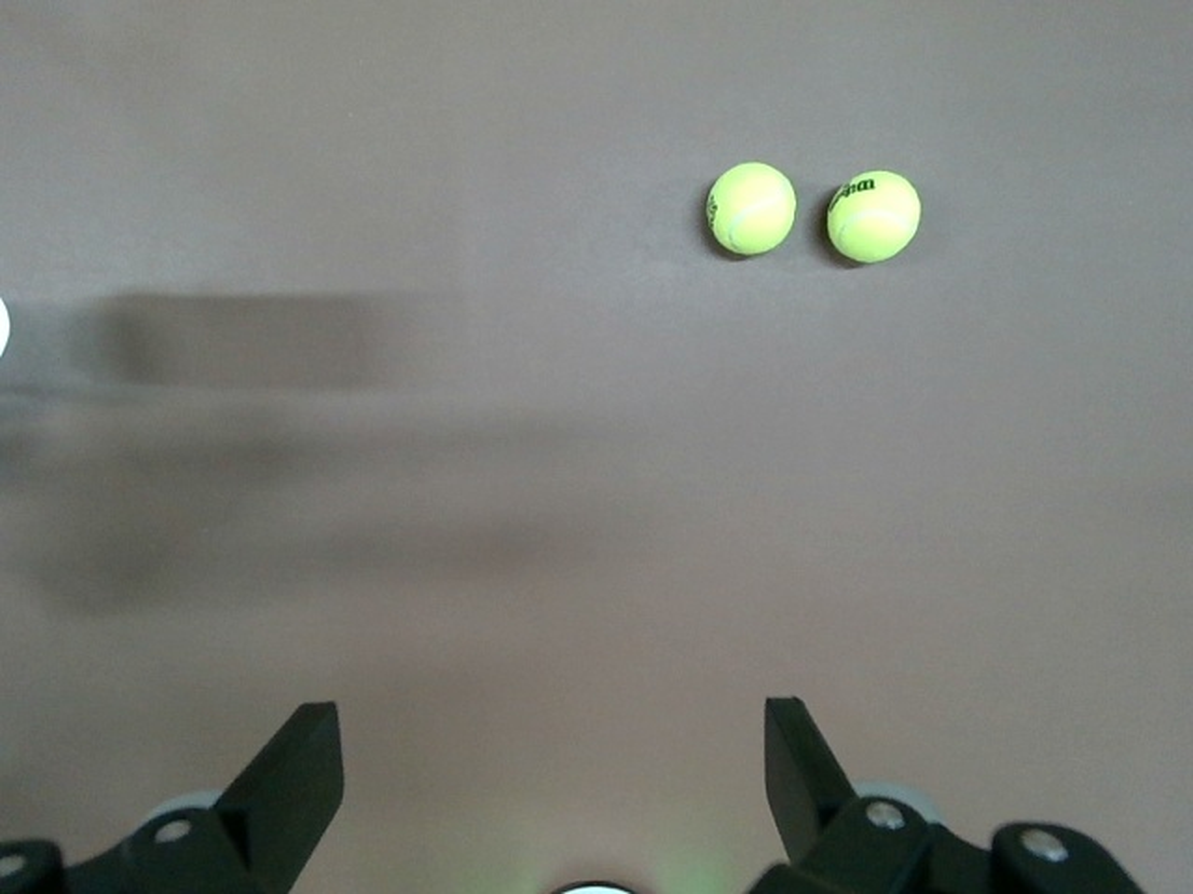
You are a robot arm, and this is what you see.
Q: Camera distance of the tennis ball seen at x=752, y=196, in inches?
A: 20.9 inches.
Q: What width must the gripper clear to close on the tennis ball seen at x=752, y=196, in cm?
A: Roughly 6.6 centimeters.
